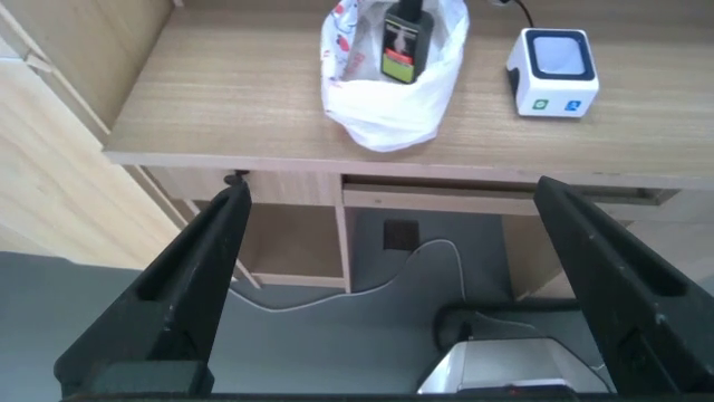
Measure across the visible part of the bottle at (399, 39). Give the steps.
True span ≈ 6.5 cm
Edge pixels: (382, 38), (429, 43)
Span in pixels = √((429 − 382)² + (43 − 38)²) = 47 px
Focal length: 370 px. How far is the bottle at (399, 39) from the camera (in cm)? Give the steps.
Depth = focal length × true span / span in pixels = 370 × 6.5 / 47 = 51.2 cm
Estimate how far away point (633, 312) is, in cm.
8.3
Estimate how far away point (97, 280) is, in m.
1.143
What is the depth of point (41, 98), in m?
0.468
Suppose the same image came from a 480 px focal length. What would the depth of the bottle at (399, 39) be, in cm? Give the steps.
Depth = focal length × true span / span in pixels = 480 × 6.5 / 47 = 66.4 cm
